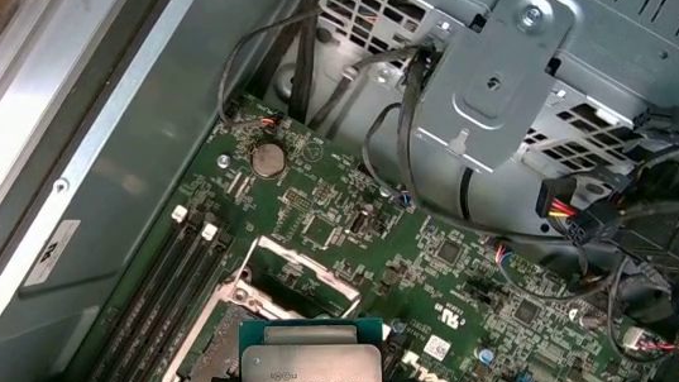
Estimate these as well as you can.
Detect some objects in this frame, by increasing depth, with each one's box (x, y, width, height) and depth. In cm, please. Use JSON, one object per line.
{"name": "black cable connector", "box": [566, 200, 56, 45], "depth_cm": 21.9}
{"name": "black cable connector", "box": [535, 176, 43, 43], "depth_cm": 26.7}
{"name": "grey rounded metal part", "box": [250, 143, 36, 35], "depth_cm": 30.3}

